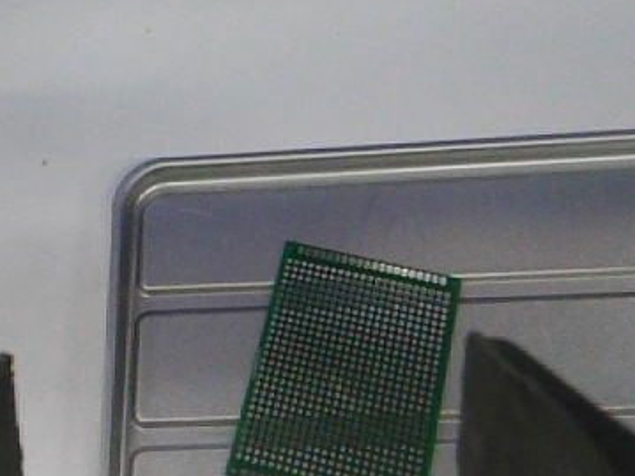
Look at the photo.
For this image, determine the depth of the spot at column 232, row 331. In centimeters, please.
28.6 centimeters

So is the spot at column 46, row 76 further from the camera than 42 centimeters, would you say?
No

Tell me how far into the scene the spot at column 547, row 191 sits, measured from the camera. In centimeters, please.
30.3 centimeters

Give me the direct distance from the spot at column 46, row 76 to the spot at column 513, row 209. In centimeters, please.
18.2 centimeters

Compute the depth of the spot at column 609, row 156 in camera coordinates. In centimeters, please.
30.6 centimeters

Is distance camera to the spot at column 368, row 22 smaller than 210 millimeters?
No

